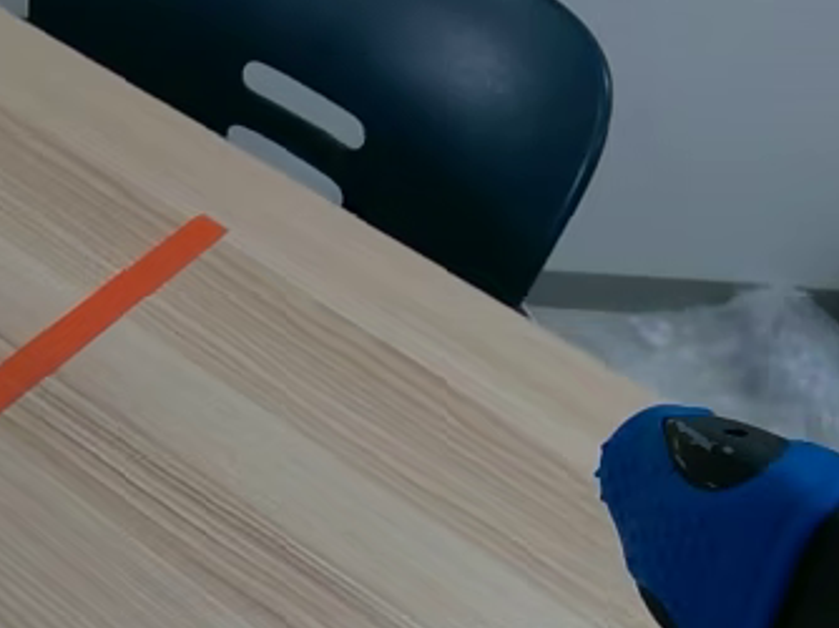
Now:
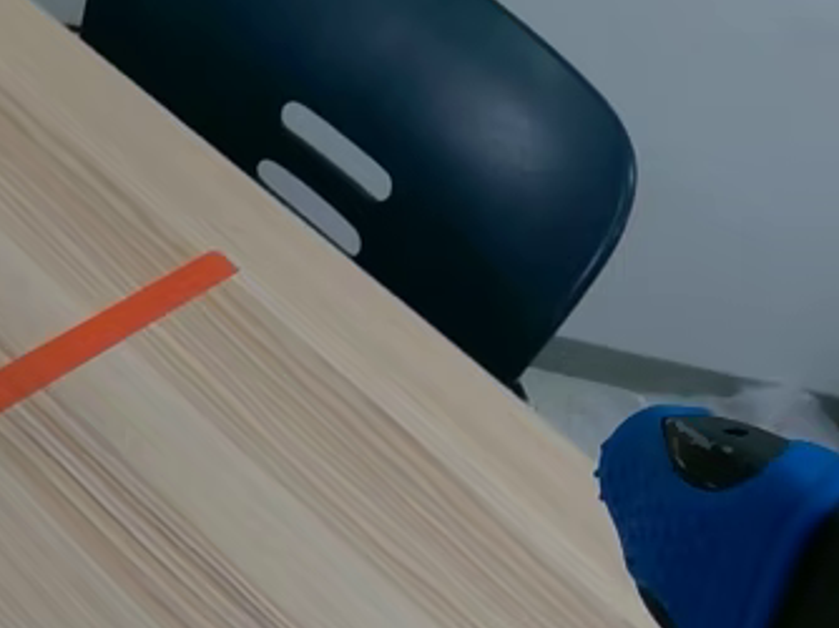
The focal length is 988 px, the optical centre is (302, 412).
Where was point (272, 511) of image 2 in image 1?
[300, 462]
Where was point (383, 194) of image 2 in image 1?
[356, 142]
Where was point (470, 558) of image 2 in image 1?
[505, 482]
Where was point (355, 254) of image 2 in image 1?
[341, 202]
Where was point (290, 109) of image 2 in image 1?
[250, 69]
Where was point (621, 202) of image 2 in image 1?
[600, 110]
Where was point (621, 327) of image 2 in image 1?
[609, 248]
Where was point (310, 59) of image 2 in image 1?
[265, 14]
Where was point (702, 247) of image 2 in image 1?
[677, 159]
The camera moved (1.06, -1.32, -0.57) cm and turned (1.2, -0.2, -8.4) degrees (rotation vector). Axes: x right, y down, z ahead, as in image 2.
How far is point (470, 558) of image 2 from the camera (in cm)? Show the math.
In image 1: (505, 482)
Lens distortion: small
Corrected for the turn = (505, 482) rotated by (-1.2, 0.2, 8.4) degrees = (495, 532)
Parallax in y = 532 - 558 = -26 px
Pixels from centre = 532 - 412 = 120 px
Depth = (focal length × move down - pixels from centre × move ahead) / parallax = (988 × (-1.32) - 120 × (-0.57)) / (-26) = (-1304.16 - (-68.4)) / (-26) = -1235.76 / (-26) = 47.5 cm
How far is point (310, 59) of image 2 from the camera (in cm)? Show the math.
In image 1: (265, 14)
Lens distortion: small
Corrected for the turn = (265, 14) rotated by (-1.2, 0.2, 8.4) degrees = (325, 37)
Parallax in y = 37 - 59 = -22 px
Pixels from centre = 37 - 412 = -375 px
Depth = (focal length × move down - pixels from centre × move ahead) / parallax = (988 × (-1.32) - (-375) × (-0.57)) / (-22) = (-1304.16 - 213.75) / (-22) = -1517.91 / (-22) = 69.0 cm
